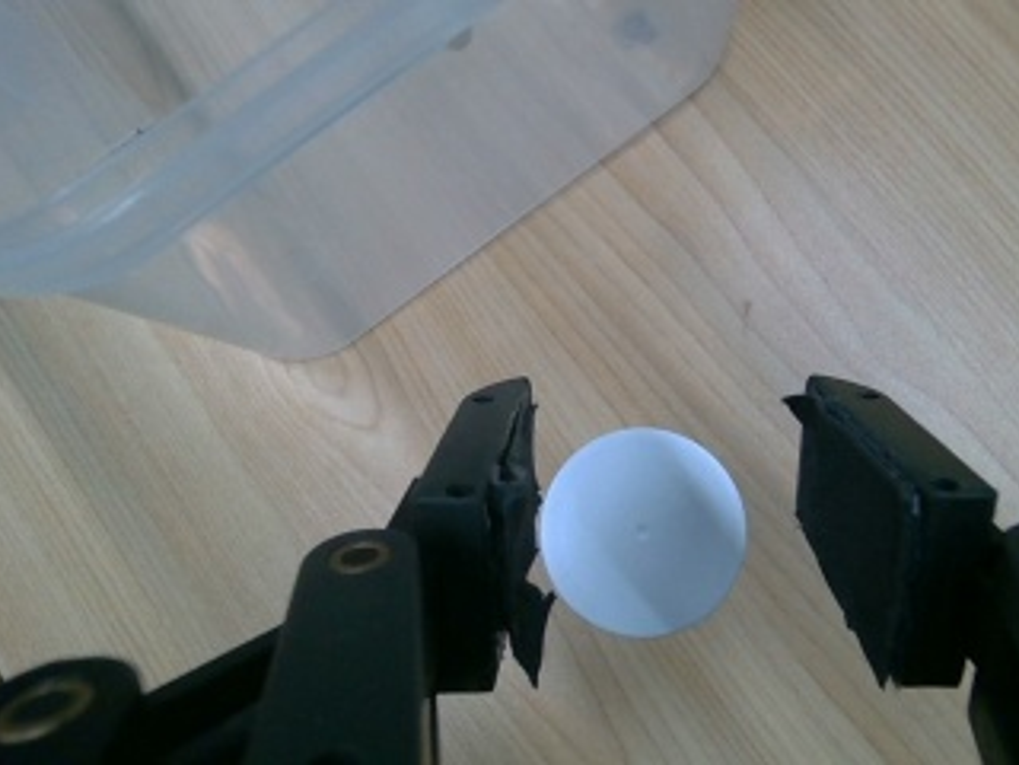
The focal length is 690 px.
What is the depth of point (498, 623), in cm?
7.6
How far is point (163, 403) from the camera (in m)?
0.194
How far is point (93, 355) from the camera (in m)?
0.197
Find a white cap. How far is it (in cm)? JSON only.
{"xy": [641, 511], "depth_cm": 13.4}
